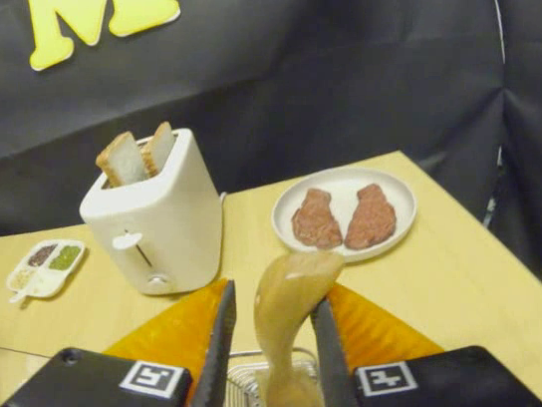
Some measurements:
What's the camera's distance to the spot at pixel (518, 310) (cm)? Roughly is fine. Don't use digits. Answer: twenty-four centimetres
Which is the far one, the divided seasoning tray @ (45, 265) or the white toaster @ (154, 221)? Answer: the divided seasoning tray
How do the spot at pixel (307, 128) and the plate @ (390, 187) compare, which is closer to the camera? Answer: the plate @ (390, 187)
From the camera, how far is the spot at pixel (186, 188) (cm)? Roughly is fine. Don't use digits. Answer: thirty-seven centimetres
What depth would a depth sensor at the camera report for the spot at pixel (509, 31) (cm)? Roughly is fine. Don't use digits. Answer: fifty-two centimetres
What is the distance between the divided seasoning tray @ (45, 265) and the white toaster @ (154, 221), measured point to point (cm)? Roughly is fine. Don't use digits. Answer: thirty-four centimetres
